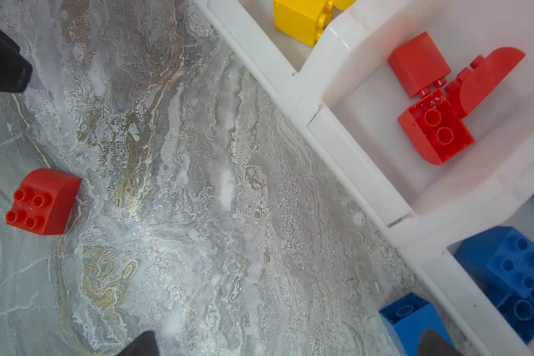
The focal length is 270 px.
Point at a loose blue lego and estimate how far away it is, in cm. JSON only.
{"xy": [412, 323], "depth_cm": 18.1}
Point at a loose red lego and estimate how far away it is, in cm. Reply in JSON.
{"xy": [44, 202], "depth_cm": 20.6}
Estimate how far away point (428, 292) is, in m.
0.213
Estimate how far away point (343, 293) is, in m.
0.215
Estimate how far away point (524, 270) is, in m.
0.173
